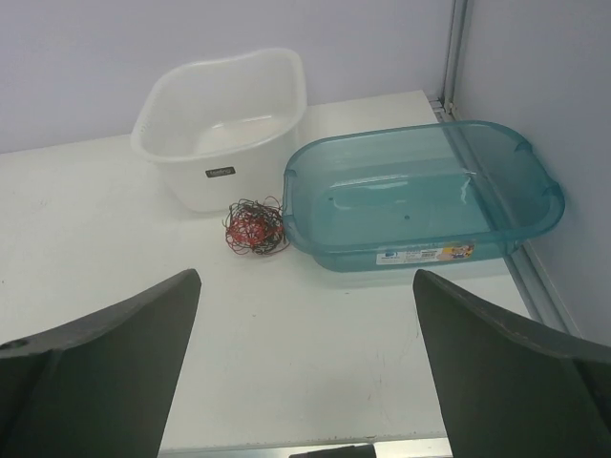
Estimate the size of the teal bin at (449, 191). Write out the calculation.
Real size ≈ 36.8 cm
Edge pixels: (283, 209), (554, 182)
Size in pixels = √((554 - 283)² + (209 - 182)²) = 272 px
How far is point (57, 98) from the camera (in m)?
0.858
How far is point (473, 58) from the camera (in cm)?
73.0
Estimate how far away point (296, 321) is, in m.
0.508
